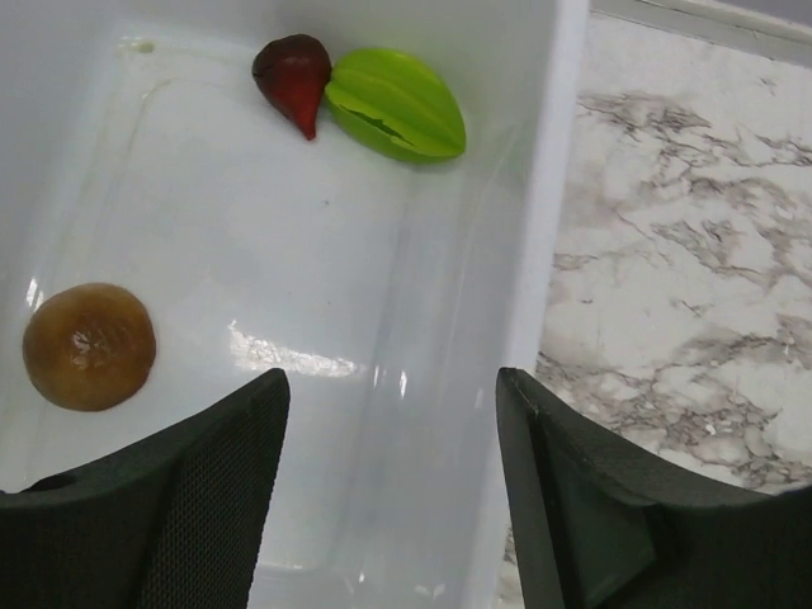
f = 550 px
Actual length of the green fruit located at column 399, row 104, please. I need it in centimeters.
Roughly 9.5 centimeters

